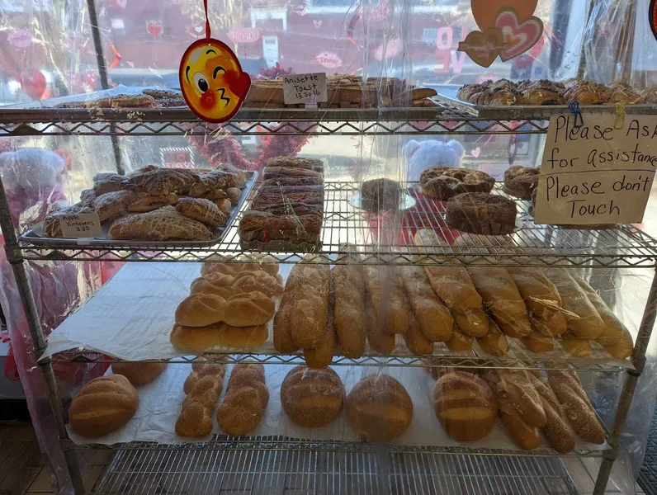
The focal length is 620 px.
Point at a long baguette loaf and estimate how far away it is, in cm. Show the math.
Pixel: (349, 308)
Opposite edges: (347, 265), (352, 358)
Size in pixels = √((352 - 347)² + (358 - 265)²) = 93 px
Actual size ≈ 18.0 cm
Depth = focal length × actual size / size in pixels = 620 × 18.0 / 93 = 120.0 cm
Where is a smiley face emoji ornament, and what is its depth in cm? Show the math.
Pixel: (213, 80)
Opposite edges: (200, 40), (225, 120)
Size in pixels = √((225 - 200)² + (120 - 40)²) = 84 px
Actual size ≈ 13.8 cm
Depth = focal length × actual size / size in pixels = 620 × 13.8 / 84 = 101.9 cm
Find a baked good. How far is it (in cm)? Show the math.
Pixel: (158, 227)
Opposite edges: (110, 226), (207, 228)
Size in pixels = √((207 - 110)² + (228 - 226)²) = 97 px
Actual size ≈ 17.1 cm
Depth = focal length × actual size / size in pixels = 620 × 17.1 / 97 = 109.3 cm
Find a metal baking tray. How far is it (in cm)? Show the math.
Pixel: (139, 245)
Opposite edges: (22, 242), (240, 209)
Size in pixels = √((240 - 22)² + (242 - 209)²) = 220 px
Actual size ≈ 39.2 cm
Depth = focal length × actual size / size in pixels = 620 × 39.2 / 220 = 110.5 cm
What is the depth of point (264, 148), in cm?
123.2
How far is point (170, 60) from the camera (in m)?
1.093
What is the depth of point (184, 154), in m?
1.241
